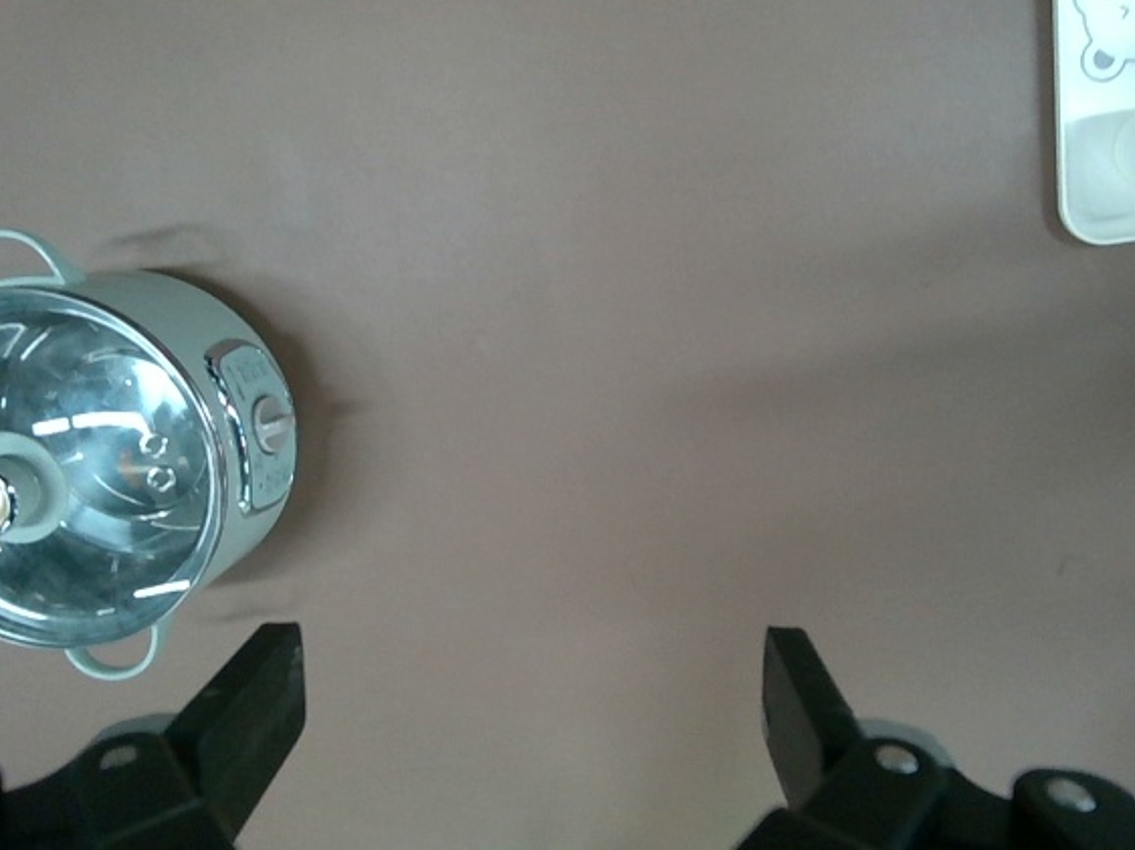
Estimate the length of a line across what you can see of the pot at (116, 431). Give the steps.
Physical size ≈ 26.5 cm
Edge pixels: (14, 640), (160, 275)
Size in the image = sqrt((160 - 14)^2 + (640 - 275)^2) = 393 px
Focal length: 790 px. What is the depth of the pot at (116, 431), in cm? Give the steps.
Distance = focal length * physical size / size in the image = 790 * 26.5 / 393 = 53.3 cm
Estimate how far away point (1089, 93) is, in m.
0.564
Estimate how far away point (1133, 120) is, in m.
0.561
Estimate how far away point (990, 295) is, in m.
0.594
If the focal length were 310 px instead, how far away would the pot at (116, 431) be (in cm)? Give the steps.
Distance = focal length * physical size / size in the image = 310 * 26.5 / 393 = 20.9 cm
